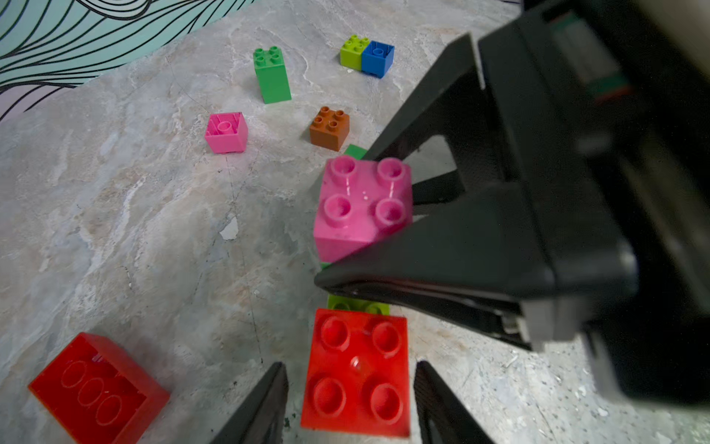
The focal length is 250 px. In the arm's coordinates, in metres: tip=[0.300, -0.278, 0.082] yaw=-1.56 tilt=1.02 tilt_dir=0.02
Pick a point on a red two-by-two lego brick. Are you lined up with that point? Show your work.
Red two-by-two lego brick: pixel (357, 372)
Going straight down, the gripper lands at: (350, 367)
Offset right in the image ≈ 0.002 m
Offset up in the image ≈ -0.003 m
Image right, in the arm's axes = (cos(yaw), sin(yaw)) = (cos(-1.56), sin(-1.56)) = (0.011, -1.000)
Image up, in the arm's axes = (-sin(yaw), cos(yaw)) = (1.000, 0.011)
Move = offset right × image right + offset up × image up = 0.002 × (0.011, -1.000) + (-0.003) × (1.000, 0.011) = (-0.003, -0.002) m
New position = tip + move = (0.300, -0.278) + (-0.003, -0.002) = (0.297, -0.280) m
Length of the move = √((-0.003)² + (-0.002)²) = 0.004 m
Lined up (within 0.02 m)? 0.004 < 0.02, so yes
